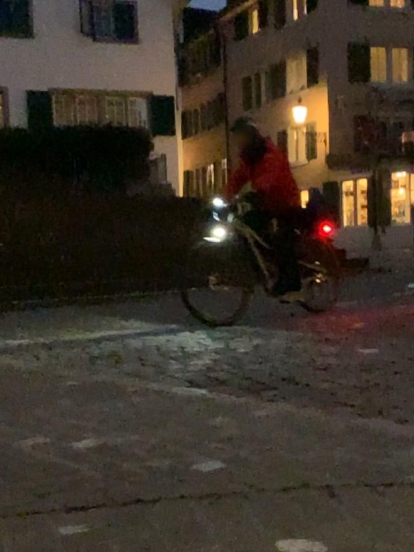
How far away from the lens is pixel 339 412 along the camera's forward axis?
12.8 ft

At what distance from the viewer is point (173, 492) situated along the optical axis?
2.78m

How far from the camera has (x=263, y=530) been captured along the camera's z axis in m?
2.33

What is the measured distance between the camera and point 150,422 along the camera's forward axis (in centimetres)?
388

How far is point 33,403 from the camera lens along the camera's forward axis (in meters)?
4.39
